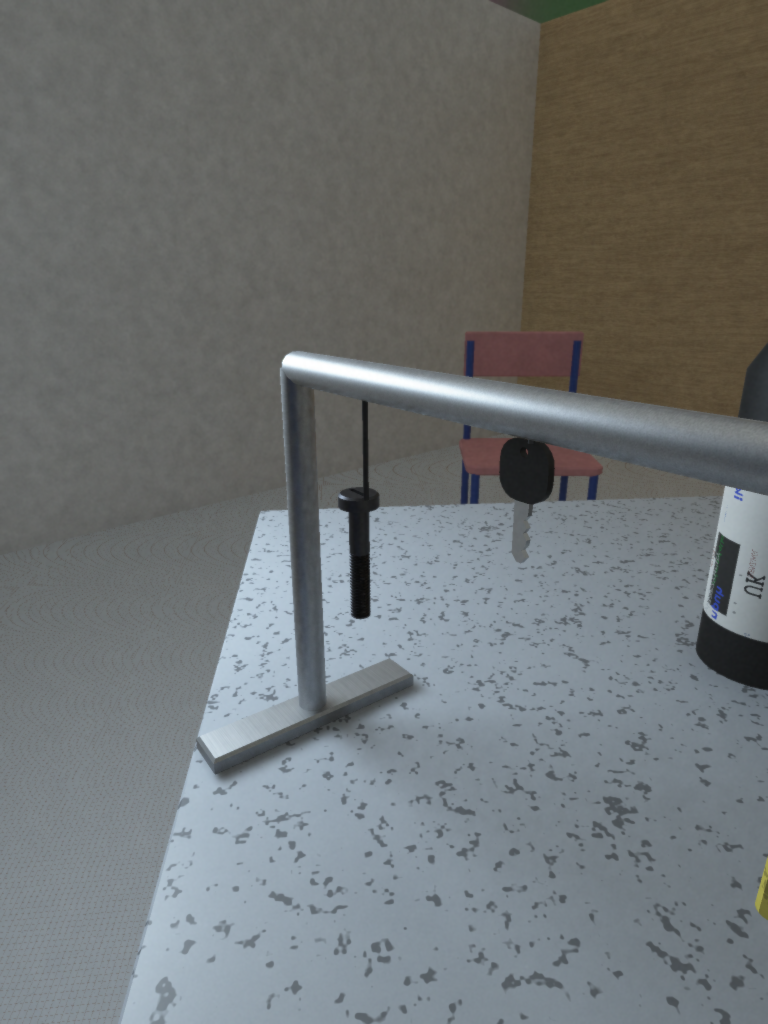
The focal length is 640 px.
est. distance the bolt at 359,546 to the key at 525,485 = 13.0 centimeters
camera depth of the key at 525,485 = 24.8 centimeters
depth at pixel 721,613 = 49.4 centimeters
